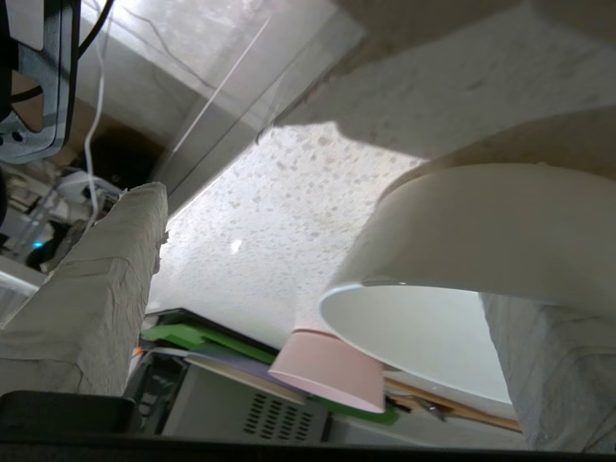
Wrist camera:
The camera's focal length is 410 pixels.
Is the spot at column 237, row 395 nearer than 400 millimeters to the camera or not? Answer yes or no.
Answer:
No
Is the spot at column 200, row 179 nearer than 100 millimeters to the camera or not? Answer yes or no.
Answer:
No
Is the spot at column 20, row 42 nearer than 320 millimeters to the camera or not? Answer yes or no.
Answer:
Yes
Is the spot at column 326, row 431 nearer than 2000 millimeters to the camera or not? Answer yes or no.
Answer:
Yes
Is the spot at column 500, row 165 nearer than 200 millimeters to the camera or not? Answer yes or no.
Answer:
Yes
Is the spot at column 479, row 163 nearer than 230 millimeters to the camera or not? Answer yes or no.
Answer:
Yes
